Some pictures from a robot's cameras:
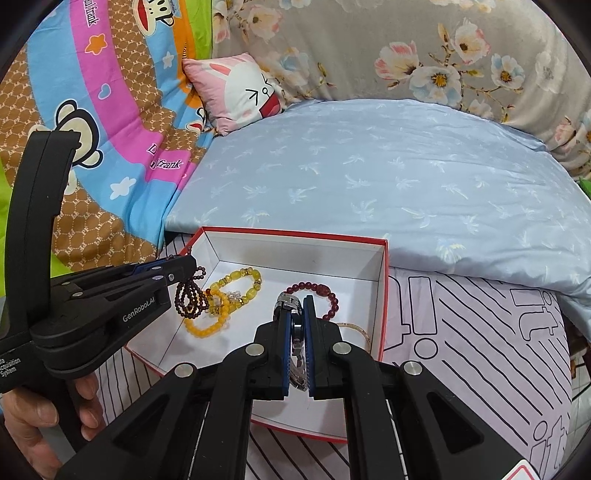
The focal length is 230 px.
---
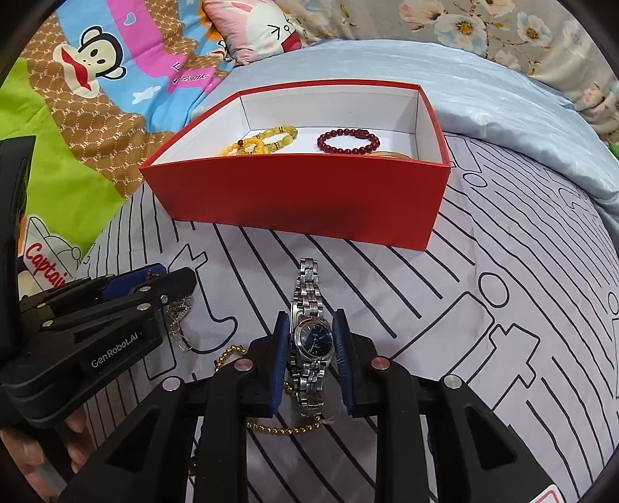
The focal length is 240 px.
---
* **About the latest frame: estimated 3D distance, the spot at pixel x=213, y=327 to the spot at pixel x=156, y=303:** 4.1 cm
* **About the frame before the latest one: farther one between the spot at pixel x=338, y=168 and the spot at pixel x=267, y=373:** the spot at pixel x=338, y=168
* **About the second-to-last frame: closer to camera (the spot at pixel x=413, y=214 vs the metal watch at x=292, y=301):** the metal watch at x=292, y=301
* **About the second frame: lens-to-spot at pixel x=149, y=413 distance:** 4.8 cm
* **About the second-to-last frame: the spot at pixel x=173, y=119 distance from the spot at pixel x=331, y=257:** 61.4 cm
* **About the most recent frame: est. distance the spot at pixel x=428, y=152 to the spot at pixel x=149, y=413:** 20.9 cm
